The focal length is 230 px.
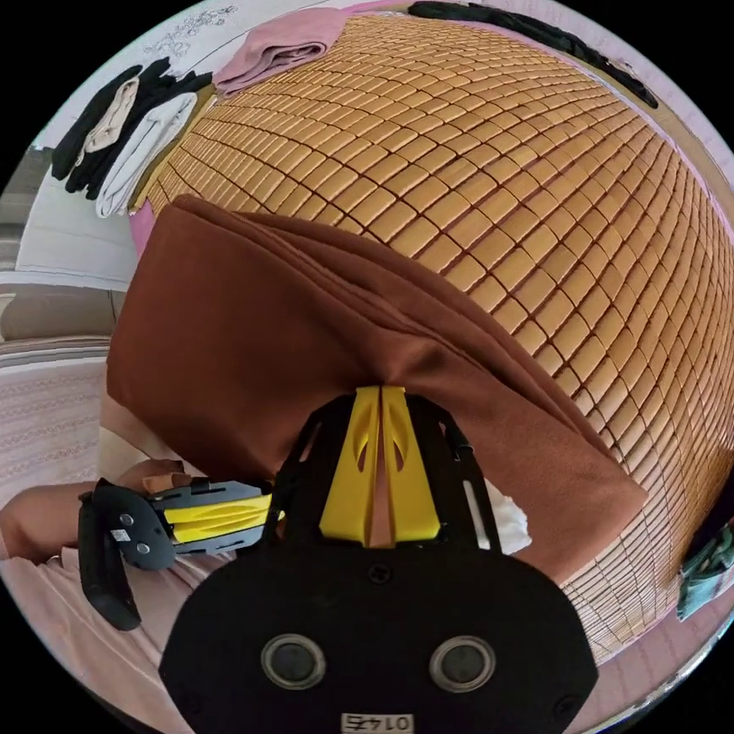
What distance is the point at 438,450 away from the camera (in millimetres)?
78

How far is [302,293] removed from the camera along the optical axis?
0.134 metres

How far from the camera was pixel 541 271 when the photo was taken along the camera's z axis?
0.134 meters

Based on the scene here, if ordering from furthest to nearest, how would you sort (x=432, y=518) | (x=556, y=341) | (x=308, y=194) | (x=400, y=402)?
(x=308, y=194), (x=556, y=341), (x=400, y=402), (x=432, y=518)

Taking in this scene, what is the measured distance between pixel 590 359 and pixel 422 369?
0.132m

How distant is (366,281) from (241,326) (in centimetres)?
8.5

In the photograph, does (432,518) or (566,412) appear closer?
(432,518)

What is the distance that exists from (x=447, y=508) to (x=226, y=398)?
0.156 meters

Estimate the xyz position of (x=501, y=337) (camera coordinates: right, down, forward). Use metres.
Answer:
(0.081, -0.019, 0.129)

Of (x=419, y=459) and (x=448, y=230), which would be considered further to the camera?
(x=448, y=230)

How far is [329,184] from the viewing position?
0.166 metres

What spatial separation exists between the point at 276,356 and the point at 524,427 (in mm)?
161

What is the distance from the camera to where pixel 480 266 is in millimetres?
144

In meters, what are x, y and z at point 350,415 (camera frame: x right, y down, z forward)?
(-0.007, 0.020, 0.096)

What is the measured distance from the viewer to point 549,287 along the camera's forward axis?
0.133 m

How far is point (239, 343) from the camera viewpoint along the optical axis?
144 mm

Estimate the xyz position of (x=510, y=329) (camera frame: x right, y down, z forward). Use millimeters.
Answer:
(95, -27, 140)

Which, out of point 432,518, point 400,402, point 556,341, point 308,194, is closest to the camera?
point 432,518

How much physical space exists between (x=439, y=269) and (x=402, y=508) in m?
0.145

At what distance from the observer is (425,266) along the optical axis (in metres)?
0.151

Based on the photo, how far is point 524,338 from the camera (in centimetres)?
13.8

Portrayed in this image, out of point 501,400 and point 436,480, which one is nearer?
point 436,480

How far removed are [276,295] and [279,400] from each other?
66mm
